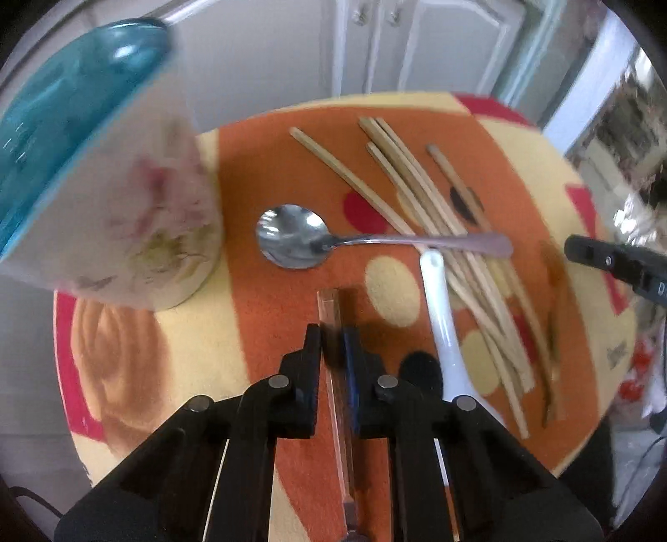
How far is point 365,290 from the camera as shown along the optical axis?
0.464 ft

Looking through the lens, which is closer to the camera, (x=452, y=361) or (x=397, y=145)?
(x=452, y=361)

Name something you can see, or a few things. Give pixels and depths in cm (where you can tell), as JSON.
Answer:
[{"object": "metal spoon", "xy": [292, 242], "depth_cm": 13.1}, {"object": "white ceramic spoon", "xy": [442, 317], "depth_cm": 13.1}, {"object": "clear reddish handle", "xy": [334, 309]}]

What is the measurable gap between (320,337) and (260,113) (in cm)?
47.1

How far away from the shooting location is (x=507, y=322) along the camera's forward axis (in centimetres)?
13.1

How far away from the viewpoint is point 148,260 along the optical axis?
0.274 feet

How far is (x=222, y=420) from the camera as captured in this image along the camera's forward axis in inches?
2.59

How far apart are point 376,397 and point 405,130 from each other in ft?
0.680

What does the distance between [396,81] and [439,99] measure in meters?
0.321

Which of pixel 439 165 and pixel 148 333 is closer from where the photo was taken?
pixel 148 333

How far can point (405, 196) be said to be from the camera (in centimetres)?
16.3

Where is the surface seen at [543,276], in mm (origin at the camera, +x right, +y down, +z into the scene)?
(167, 3, 149)

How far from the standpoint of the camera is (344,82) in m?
0.414

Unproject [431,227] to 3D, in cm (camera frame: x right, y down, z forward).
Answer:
(6.5, -2.9, 15.3)

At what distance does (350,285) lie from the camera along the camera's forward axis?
0.142 m

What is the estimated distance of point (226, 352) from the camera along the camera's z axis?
12.7 centimetres

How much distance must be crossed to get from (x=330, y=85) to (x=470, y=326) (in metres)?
0.493

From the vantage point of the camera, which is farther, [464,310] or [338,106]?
[338,106]
